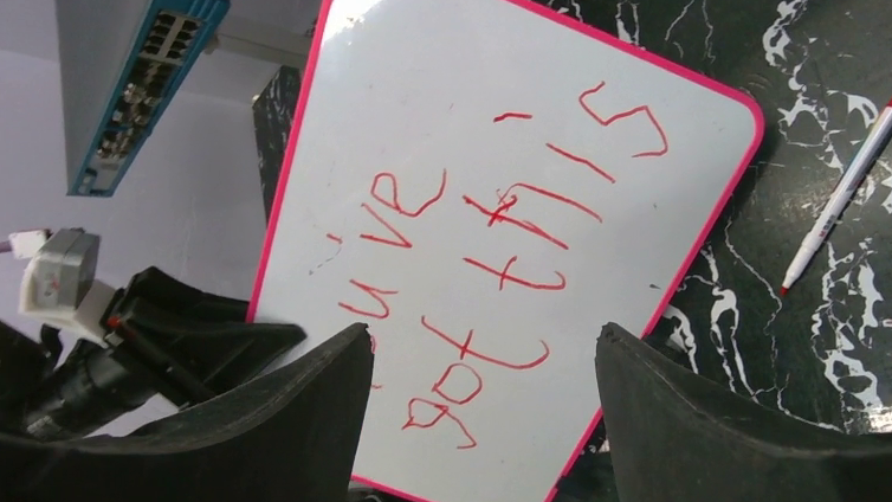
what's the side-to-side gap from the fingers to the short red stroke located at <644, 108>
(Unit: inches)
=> Right by 4.5 inches
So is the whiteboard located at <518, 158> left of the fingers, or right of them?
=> Right
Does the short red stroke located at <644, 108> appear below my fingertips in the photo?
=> No
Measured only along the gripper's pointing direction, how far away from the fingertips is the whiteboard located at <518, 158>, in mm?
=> 205 millimeters
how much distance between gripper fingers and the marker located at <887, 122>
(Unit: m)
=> 0.306 meters
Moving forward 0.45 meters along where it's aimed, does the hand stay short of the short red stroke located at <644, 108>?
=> No
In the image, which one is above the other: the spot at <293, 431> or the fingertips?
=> The fingertips
